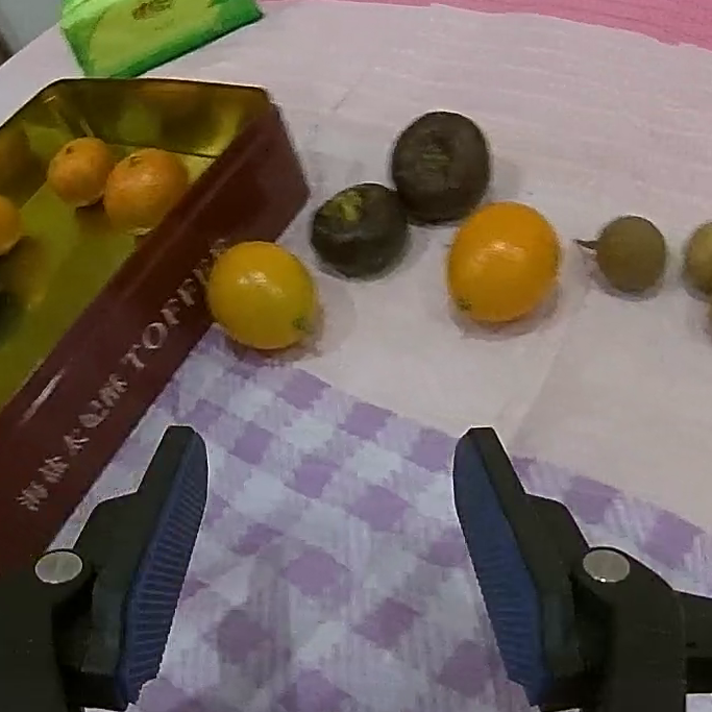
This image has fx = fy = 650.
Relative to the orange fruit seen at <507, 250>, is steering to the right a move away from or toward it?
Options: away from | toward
toward

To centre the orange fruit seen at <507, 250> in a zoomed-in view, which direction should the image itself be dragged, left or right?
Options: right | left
left

